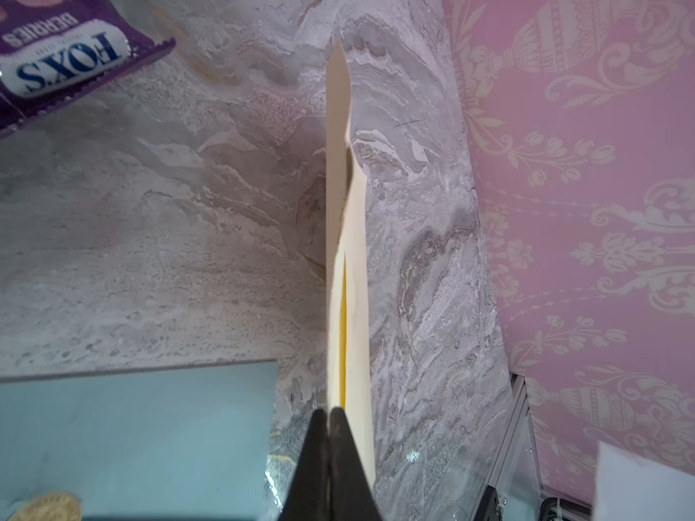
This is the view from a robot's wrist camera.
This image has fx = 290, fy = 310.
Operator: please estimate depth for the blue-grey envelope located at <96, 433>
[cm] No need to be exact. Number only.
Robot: 13
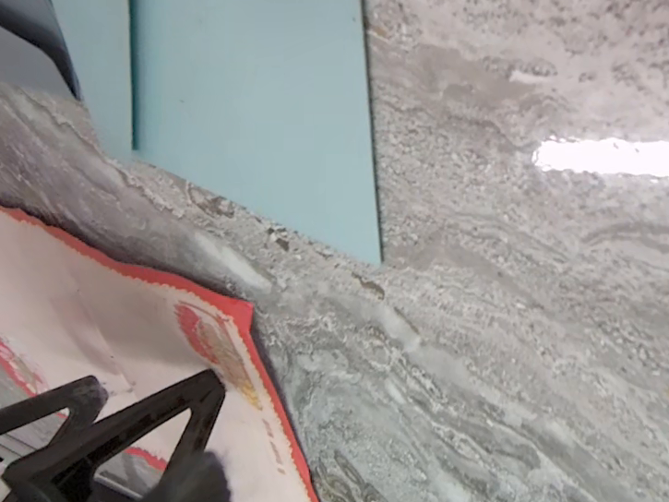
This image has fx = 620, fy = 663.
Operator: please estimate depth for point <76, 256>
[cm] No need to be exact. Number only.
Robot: 32
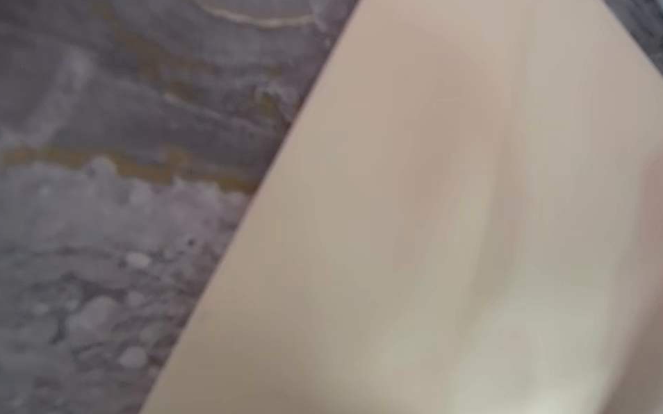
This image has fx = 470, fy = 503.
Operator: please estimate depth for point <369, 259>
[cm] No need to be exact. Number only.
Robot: 8
